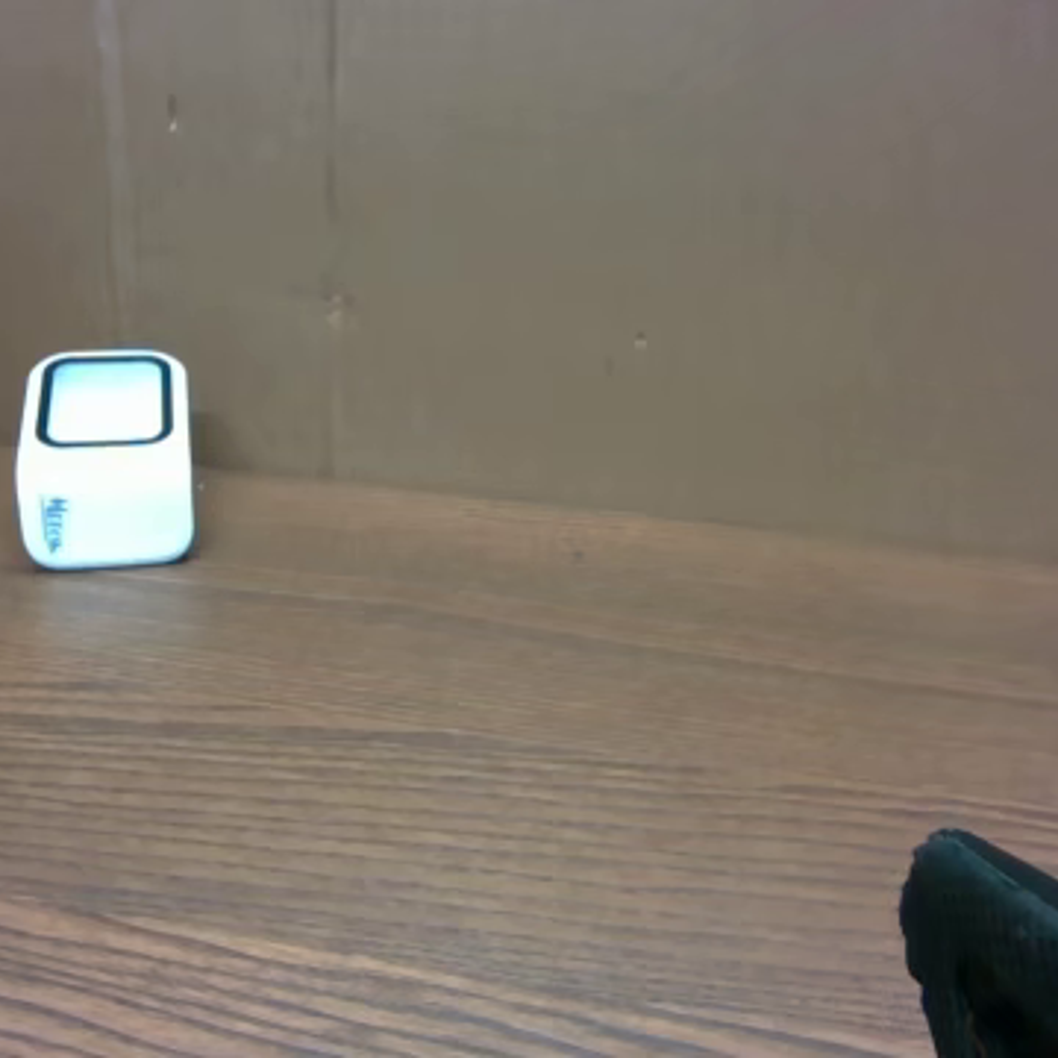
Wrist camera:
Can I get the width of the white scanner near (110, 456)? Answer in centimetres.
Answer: 9.0 centimetres
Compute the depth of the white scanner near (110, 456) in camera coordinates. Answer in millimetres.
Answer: 508 millimetres
